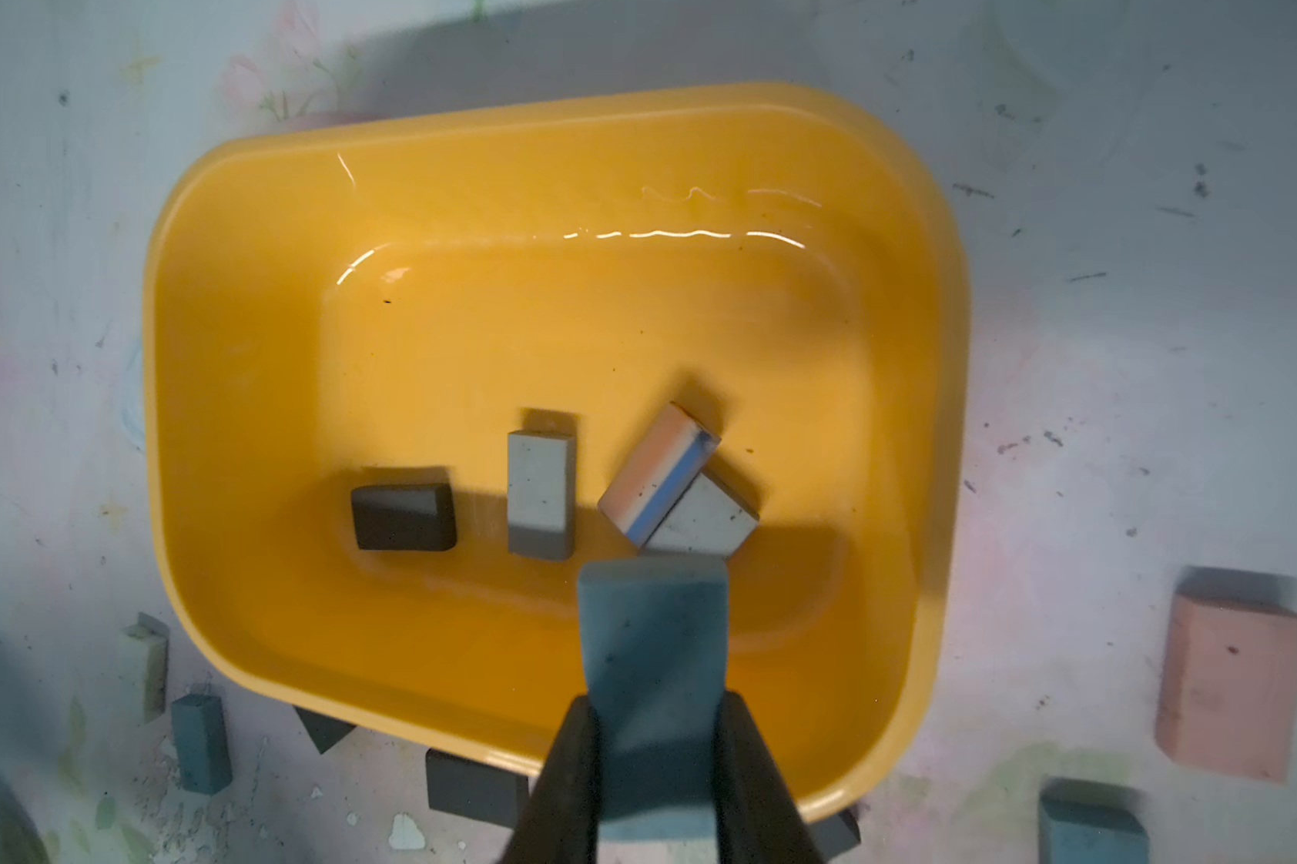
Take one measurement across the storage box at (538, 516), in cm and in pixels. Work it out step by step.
Real size ≈ 16.7 cm
Opposite edges: (515, 770), (578, 99)
Size in pixels = sqrt((578 - 515)^2 + (770 - 99)^2) = 674 px
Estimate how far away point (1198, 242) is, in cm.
14.7
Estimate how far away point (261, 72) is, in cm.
24.3
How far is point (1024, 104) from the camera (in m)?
0.156
